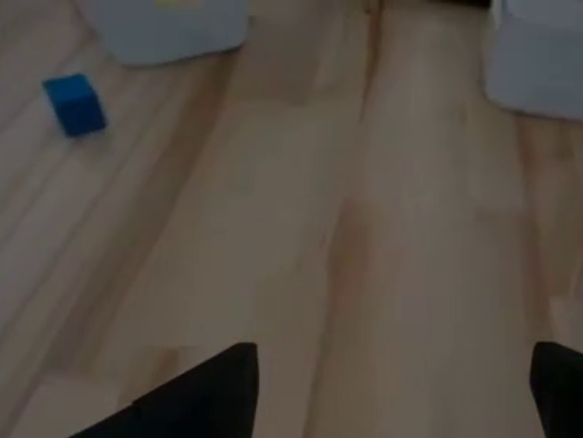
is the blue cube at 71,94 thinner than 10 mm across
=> No.
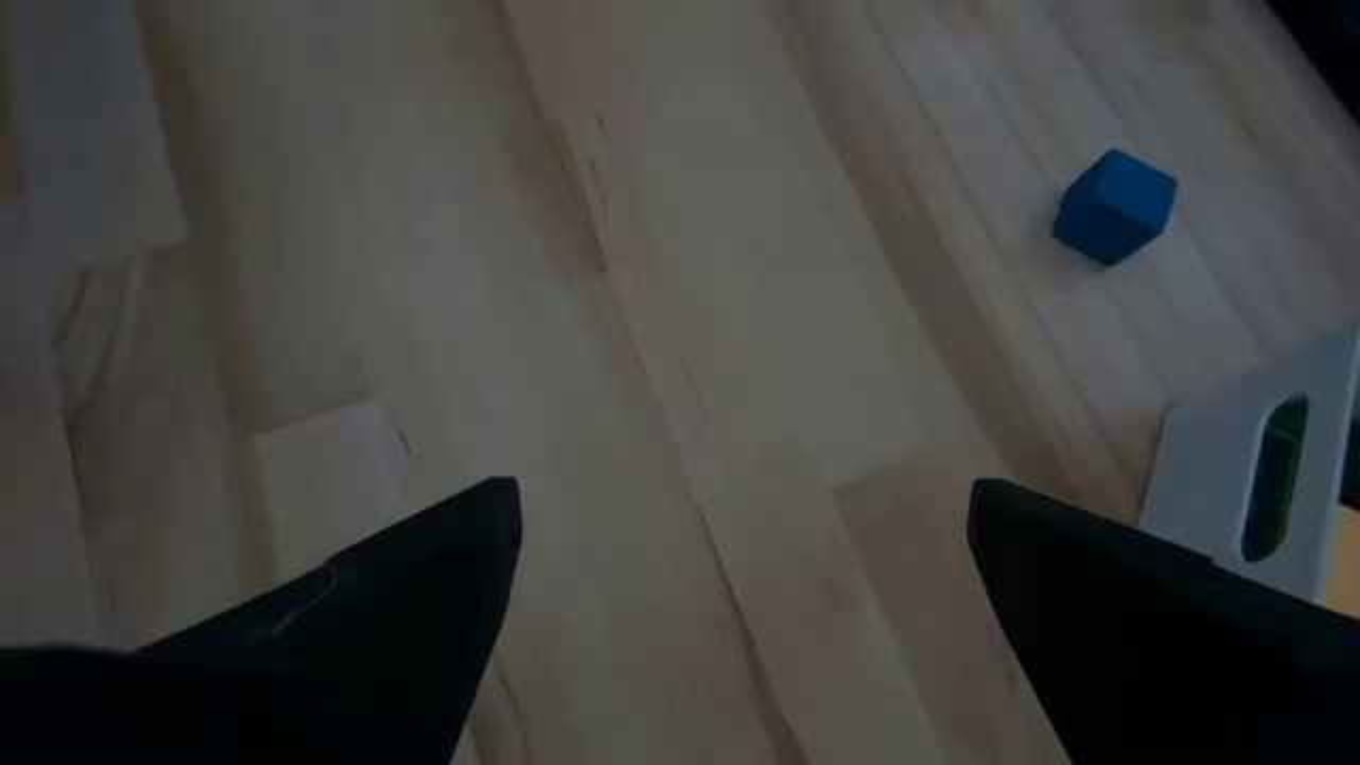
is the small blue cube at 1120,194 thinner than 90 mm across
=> Yes.
